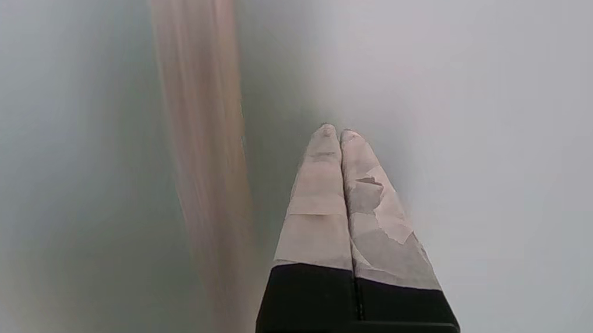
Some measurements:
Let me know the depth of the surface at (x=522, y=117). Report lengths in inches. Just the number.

5.8

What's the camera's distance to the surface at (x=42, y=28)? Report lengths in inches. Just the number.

5.4

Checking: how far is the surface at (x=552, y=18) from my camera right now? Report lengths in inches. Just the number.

5.2

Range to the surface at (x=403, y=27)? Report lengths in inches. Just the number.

5.1

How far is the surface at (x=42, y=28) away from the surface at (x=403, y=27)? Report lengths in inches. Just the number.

5.2

